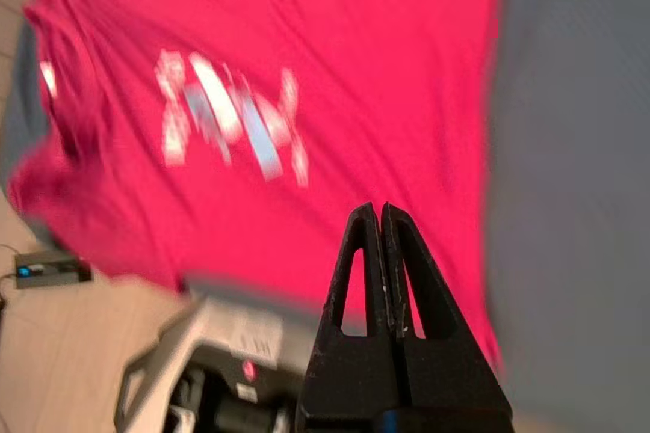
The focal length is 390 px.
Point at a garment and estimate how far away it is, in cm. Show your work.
Position in the image: (254, 115)
Edge pixels: (10, 180), (484, 180)
Size in the image = 484 − 10 = 474 px
Real size ≈ 54.8 cm
Distance from the camera = focal length × real size / size in the image = 390 × 54.8 / 474 = 45.1 cm
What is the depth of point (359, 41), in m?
0.404
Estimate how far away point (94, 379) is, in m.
1.273
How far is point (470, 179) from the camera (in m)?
0.392
